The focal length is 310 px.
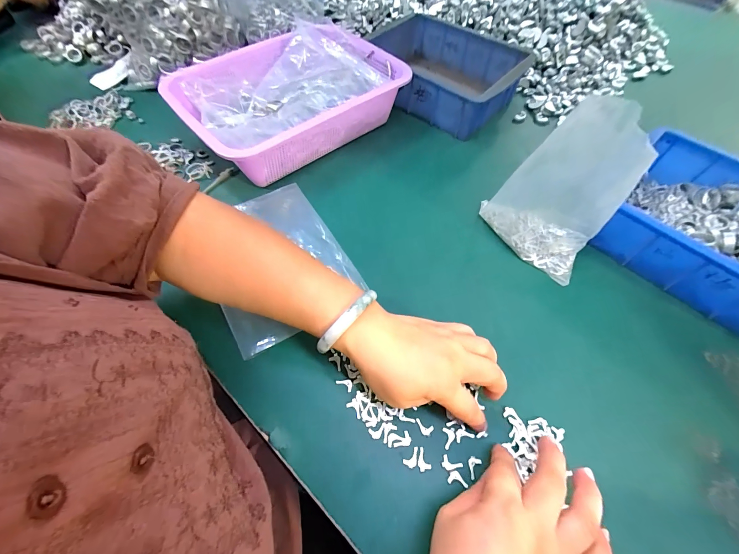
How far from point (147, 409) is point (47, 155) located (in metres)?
0.172

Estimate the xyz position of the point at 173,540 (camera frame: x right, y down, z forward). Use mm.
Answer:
(-93, 125, 149)

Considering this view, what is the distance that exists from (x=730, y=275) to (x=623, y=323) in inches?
3.80

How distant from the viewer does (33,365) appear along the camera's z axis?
141mm

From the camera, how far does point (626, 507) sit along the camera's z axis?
251 mm

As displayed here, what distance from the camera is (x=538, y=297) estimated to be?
353 mm

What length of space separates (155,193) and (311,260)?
0.117 metres

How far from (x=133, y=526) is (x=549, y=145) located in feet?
1.296

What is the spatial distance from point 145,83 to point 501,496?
0.748 meters

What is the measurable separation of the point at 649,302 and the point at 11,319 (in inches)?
20.32

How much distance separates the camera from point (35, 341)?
0.146 metres

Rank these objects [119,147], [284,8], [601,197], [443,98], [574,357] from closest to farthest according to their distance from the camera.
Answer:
[119,147] → [601,197] → [574,357] → [443,98] → [284,8]

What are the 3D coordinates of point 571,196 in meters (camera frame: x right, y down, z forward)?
(0.196, -0.079, 0.305)

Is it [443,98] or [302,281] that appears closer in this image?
[302,281]

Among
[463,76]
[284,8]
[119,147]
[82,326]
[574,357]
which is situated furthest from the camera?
[463,76]

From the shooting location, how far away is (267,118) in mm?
449

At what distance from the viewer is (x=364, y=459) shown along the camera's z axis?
0.270 meters

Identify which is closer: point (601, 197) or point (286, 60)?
point (601, 197)

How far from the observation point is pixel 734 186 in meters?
0.365

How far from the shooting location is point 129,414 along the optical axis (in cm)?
16.1

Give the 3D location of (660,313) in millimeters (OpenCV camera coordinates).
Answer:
(316, 40, 339)

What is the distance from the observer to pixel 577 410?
291 millimetres

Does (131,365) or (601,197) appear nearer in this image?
(131,365)
